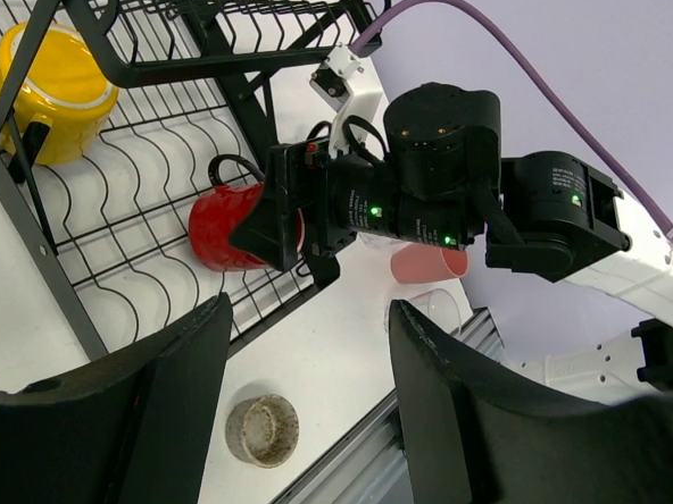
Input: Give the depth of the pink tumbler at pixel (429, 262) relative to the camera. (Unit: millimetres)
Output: 679 mm
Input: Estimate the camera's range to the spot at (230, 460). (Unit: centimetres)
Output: 46.0 cm
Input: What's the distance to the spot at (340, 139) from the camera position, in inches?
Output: 13.8 in
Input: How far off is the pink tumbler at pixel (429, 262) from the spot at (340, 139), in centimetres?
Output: 37.1 cm
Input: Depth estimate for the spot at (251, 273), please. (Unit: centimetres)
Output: 53.6 cm
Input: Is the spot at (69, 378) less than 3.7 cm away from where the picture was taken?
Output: no
